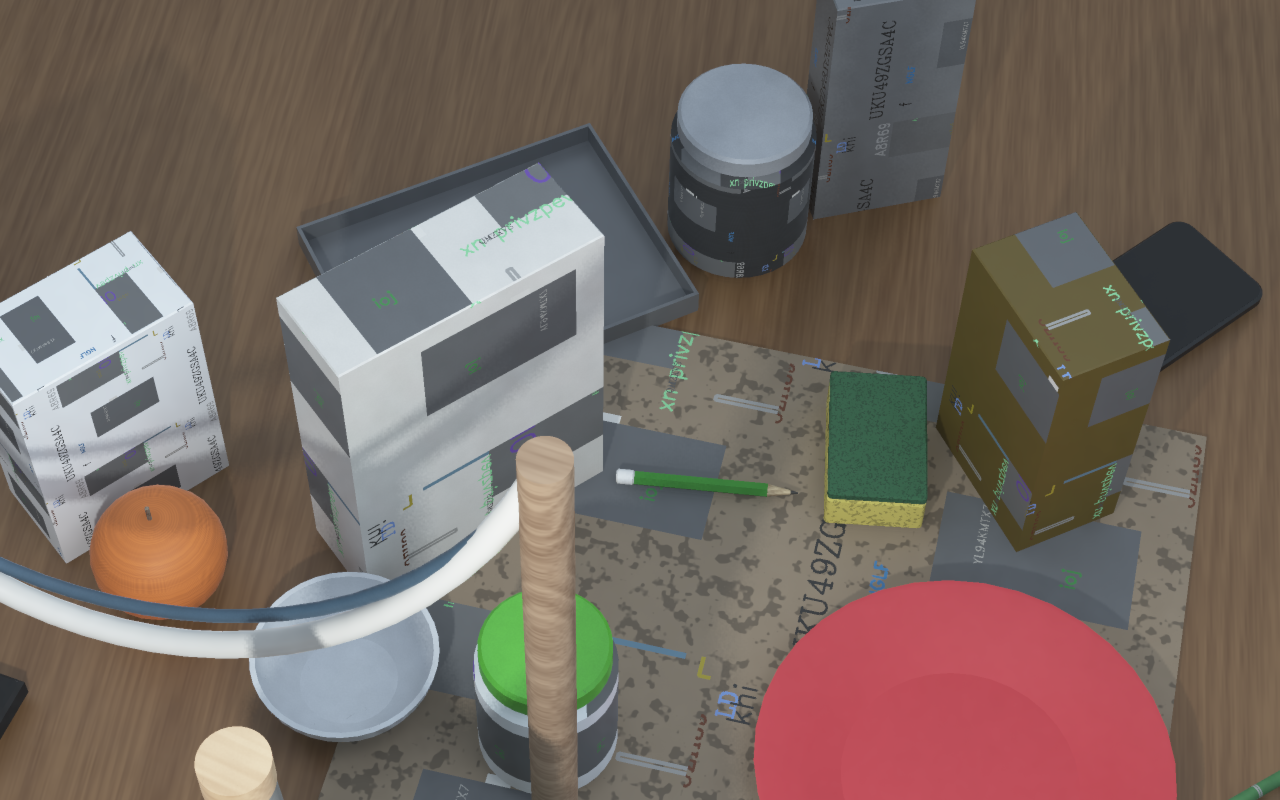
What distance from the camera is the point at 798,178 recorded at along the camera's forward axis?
139.5 cm

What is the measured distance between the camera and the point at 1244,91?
155.2 cm

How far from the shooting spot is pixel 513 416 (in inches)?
49.83

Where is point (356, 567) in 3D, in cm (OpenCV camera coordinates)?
(-15.5, 9.1, 130.3)

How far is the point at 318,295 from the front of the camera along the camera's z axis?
3.839ft

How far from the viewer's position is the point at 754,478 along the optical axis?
1.37 metres

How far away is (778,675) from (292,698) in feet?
0.85

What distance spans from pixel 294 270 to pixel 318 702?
0.30 meters

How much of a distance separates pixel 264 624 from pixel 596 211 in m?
0.36

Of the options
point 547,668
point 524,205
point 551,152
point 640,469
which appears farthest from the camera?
point 551,152

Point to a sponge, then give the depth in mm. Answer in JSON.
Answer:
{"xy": [876, 450], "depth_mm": 1342}

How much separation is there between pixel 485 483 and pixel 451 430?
68mm

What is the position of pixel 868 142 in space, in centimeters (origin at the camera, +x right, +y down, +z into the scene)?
(13.7, -15.5, 143.5)

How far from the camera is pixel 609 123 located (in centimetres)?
152.7

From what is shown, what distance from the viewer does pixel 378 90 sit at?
154.1 centimetres

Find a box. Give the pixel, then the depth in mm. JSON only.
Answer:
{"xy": [1048, 379], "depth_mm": 1223}

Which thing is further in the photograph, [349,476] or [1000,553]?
[1000,553]

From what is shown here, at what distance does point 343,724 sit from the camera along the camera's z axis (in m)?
1.27

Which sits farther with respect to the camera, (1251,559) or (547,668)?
(1251,559)
